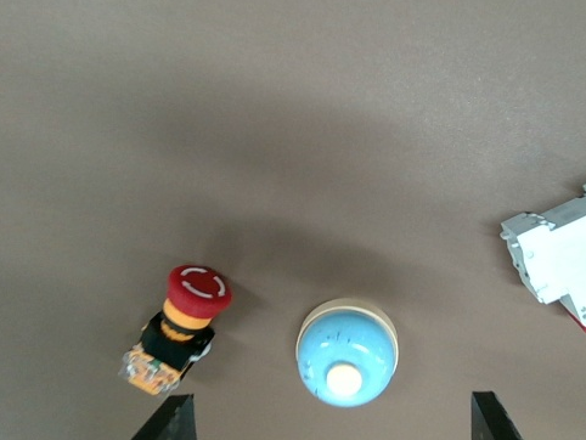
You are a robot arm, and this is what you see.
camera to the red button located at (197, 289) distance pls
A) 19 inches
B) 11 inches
B

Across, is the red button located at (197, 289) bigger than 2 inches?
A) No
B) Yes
A

